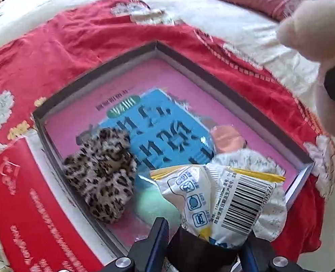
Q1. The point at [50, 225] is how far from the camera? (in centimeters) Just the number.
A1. 12

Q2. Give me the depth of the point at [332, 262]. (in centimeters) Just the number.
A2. 54

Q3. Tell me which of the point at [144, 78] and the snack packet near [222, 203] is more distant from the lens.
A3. point at [144, 78]

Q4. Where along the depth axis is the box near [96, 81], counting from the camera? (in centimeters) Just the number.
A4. 30

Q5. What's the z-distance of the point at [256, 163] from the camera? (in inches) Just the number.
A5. 7

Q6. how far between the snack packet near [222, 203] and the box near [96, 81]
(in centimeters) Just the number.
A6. 27

